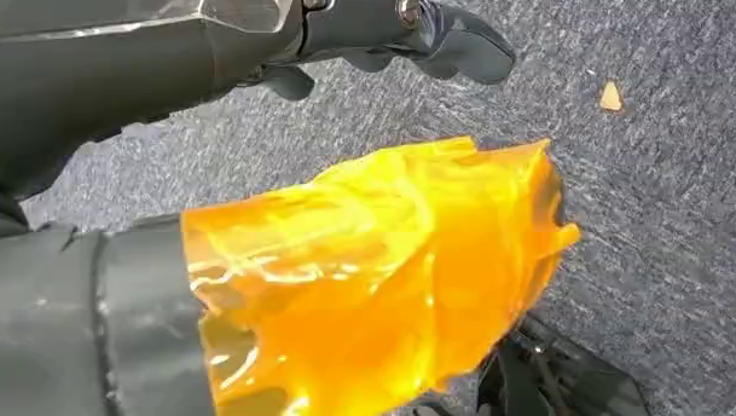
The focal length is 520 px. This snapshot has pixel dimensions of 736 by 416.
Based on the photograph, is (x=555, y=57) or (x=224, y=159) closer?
(x=555, y=57)

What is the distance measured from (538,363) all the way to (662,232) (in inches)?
8.07

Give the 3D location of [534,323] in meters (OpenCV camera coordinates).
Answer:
(0.210, 0.145, 0.647)

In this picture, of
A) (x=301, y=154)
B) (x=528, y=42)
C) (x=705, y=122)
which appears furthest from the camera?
(x=301, y=154)

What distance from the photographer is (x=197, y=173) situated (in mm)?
1016

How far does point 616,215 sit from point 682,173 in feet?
0.274

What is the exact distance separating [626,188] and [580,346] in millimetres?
197

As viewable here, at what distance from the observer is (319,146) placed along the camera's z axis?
85.9 centimetres

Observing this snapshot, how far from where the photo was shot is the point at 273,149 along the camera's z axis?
0.912 m

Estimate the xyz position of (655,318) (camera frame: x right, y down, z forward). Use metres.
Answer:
(0.325, 0.125, 0.576)

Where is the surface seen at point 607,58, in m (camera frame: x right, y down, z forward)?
(0.295, -0.184, 0.622)

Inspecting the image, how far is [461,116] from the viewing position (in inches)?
28.56

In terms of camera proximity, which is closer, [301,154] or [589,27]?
[589,27]

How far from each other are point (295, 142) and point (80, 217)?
2.184ft

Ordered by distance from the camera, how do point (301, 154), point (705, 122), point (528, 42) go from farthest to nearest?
1. point (301, 154)
2. point (528, 42)
3. point (705, 122)

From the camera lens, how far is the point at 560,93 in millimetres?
651

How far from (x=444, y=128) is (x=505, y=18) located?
0.561 ft

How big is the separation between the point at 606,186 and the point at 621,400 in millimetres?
247

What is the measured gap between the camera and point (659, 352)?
1.879 ft

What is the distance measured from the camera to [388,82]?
2.610ft

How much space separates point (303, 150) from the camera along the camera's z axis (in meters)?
0.876

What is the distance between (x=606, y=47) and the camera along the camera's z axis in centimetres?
62.3
